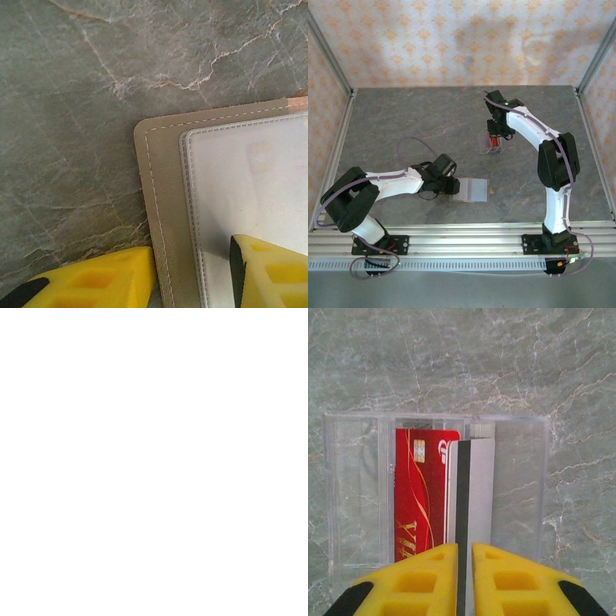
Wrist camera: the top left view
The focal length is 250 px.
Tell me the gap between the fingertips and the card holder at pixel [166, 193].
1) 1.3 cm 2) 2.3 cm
2
